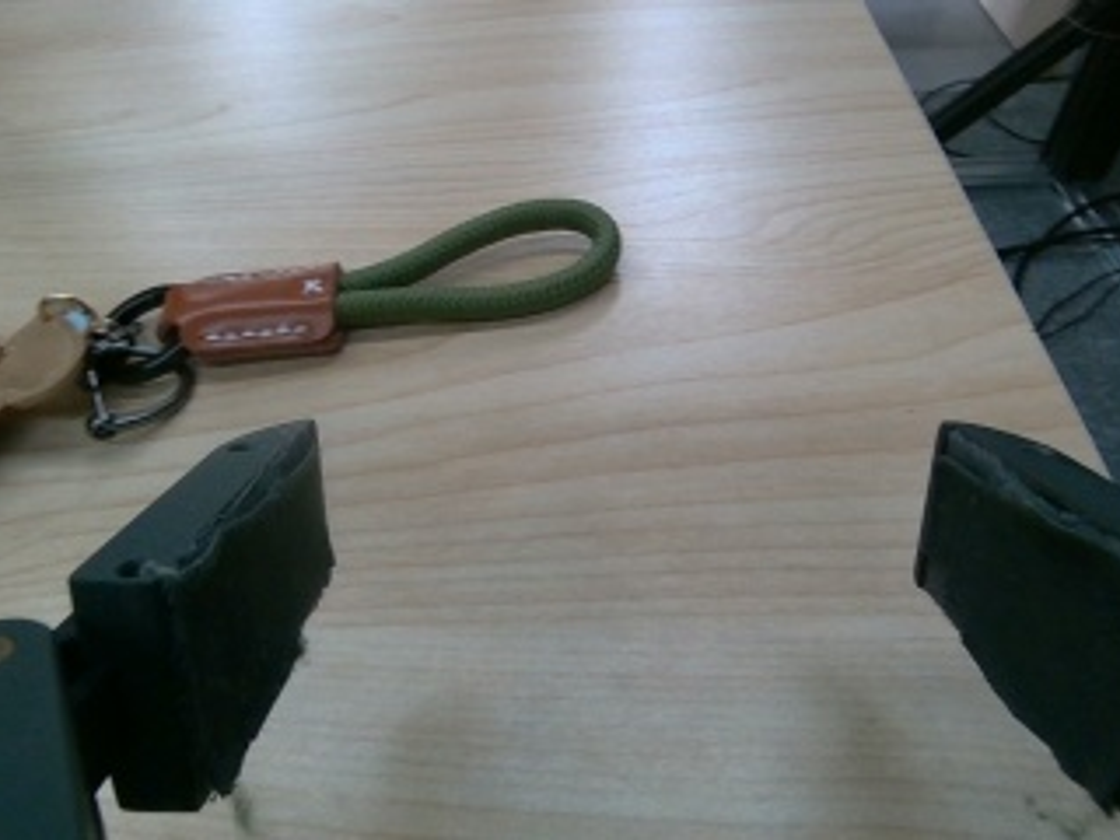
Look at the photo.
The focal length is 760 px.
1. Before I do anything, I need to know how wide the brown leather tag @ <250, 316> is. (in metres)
Somewhere near 0.018m.
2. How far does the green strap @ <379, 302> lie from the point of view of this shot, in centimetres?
Roughly 16.6cm.
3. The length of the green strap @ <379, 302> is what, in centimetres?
Probably 6.4cm.
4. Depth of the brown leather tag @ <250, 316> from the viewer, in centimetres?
Maybe 16.1cm.
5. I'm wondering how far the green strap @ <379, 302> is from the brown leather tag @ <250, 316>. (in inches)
It's about 1.1in.
